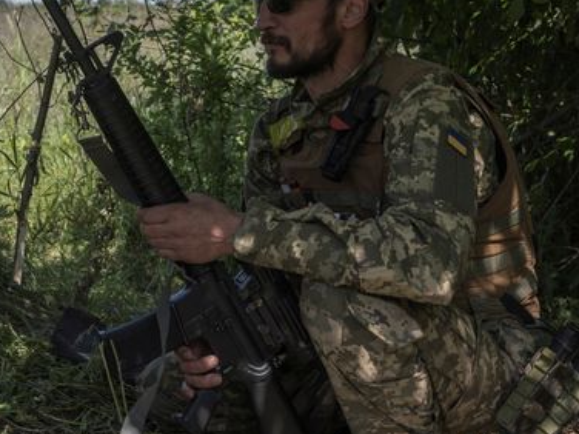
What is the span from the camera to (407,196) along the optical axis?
2.57 metres

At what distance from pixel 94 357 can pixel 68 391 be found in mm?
162

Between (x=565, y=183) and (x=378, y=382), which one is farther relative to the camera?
(x=565, y=183)

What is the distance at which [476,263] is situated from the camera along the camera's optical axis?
2.91 m

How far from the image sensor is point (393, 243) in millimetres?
2486

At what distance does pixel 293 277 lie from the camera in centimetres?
284

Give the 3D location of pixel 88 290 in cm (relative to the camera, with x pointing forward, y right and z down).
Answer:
(365, -70, 26)

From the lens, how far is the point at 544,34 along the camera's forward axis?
4212mm

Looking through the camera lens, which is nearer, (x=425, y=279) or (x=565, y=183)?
(x=425, y=279)

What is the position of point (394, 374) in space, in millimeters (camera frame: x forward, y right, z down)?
(2595, 258, 387)

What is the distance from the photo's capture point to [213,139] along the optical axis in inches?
177

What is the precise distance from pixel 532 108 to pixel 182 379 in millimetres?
2252

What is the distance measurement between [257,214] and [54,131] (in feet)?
11.8

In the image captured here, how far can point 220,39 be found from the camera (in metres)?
4.52

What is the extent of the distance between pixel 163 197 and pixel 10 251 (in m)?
1.45

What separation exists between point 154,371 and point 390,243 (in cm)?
70

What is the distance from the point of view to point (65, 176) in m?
5.09

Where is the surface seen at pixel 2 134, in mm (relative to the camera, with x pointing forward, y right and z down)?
(5821, -1615, -463)

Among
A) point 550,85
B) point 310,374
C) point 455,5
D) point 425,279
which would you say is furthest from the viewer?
point 550,85

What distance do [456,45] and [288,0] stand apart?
1333 millimetres

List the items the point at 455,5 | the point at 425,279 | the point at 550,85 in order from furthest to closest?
the point at 550,85, the point at 455,5, the point at 425,279

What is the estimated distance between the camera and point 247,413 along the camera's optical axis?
297 centimetres
